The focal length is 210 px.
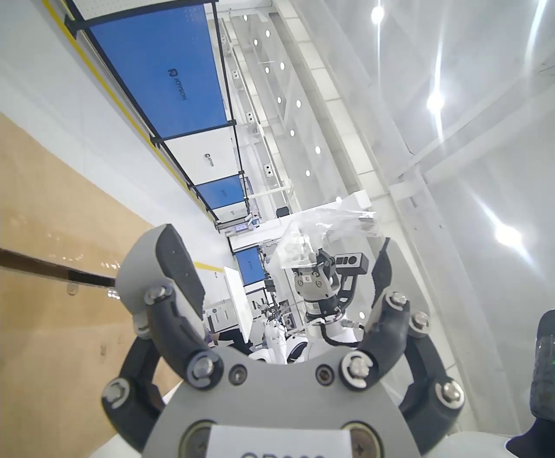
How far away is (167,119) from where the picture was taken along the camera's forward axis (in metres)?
2.442

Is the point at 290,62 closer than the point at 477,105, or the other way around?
the point at 477,105

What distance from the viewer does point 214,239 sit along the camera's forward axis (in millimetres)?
5173

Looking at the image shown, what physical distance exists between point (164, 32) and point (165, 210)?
5.611 ft

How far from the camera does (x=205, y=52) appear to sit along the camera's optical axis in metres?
1.893

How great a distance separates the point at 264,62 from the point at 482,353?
49.917 feet

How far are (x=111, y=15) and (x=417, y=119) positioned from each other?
8126mm

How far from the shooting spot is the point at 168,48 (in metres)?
1.756

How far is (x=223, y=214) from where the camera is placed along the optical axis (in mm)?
5821

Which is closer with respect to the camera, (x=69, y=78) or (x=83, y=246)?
(x=83, y=246)

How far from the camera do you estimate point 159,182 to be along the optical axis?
8.214ft

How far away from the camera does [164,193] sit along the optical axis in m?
2.604

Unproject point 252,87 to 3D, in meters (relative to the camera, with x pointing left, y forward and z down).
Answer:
(1.599, 10.256, -7.151)

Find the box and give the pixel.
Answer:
[44,259]

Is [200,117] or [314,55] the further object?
[314,55]

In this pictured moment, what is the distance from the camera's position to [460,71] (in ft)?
16.969

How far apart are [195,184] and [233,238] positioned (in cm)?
383.1

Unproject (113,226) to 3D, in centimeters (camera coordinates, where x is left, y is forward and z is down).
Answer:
(18.7, 22.0, -0.2)
